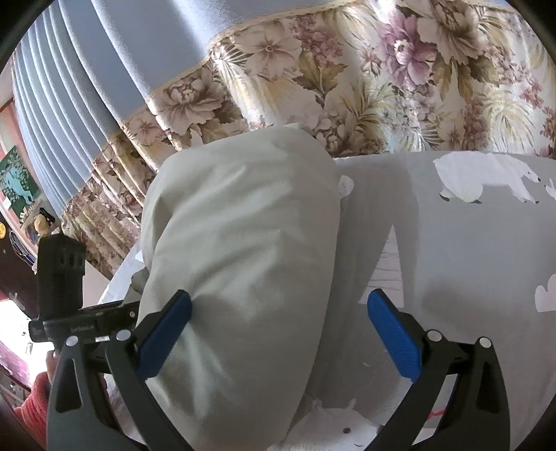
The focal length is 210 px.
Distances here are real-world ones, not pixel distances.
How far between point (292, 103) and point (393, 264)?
10.49 inches

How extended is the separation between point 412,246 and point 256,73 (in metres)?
0.293

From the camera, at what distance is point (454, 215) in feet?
0.507

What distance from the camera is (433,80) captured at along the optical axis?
0.589ft

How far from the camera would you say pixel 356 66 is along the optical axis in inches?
10.35

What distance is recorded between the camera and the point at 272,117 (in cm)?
29.7

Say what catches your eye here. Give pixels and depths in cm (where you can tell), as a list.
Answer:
- blue pleated curtain (87, 86)
- sheet (451, 250): 13.6 cm

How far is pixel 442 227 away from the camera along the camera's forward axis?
6.08 inches

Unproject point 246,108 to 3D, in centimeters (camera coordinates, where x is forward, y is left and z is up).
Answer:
(30.3, 5.2, 19.3)

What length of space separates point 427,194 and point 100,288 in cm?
154.3

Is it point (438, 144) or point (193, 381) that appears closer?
point (193, 381)

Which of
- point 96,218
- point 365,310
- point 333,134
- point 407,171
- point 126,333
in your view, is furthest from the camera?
point 96,218

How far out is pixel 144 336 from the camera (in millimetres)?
66

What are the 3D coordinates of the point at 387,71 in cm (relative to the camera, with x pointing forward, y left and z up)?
(22.7, -16.6, 23.7)

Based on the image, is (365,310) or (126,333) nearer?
(126,333)

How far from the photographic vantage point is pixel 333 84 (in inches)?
11.41

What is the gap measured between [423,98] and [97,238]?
1.642 metres

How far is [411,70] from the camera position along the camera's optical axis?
0.187 metres
